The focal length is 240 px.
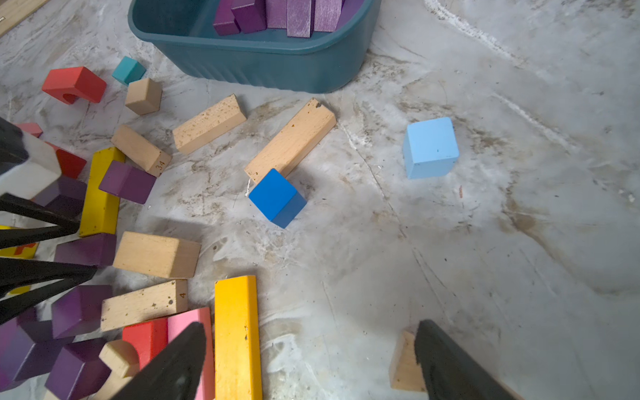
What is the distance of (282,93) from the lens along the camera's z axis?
24.7cm

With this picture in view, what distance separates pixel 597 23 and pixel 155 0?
40.7 cm

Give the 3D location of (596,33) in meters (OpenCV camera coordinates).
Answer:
(0.218, -0.123, 0.198)

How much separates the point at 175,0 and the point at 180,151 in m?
0.170

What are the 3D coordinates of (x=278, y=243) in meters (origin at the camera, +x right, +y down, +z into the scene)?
(-0.035, 0.034, 0.204)

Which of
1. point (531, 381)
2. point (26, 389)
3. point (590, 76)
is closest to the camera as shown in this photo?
point (531, 381)

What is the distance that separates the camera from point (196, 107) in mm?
266

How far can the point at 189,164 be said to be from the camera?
0.248 m

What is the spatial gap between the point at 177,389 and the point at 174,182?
0.685 feet

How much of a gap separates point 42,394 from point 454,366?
340 millimetres

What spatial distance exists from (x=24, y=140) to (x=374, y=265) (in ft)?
0.759

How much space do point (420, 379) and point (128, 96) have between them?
1.192ft

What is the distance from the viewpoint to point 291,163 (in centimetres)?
21.1

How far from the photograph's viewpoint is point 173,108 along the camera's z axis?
0.274 meters

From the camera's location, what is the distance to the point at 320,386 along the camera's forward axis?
0.170m

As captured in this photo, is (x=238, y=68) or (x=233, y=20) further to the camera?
(x=233, y=20)

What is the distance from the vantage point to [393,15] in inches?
9.63

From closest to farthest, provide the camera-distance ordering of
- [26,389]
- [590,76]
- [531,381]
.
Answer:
1. [531,381]
2. [590,76]
3. [26,389]

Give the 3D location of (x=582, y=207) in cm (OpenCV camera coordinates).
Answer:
(17.4, 0.5, 16.8)

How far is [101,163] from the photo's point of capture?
0.253 m

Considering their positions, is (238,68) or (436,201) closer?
(436,201)

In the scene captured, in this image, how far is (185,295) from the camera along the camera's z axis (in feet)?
0.677

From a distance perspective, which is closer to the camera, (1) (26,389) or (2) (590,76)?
(2) (590,76)
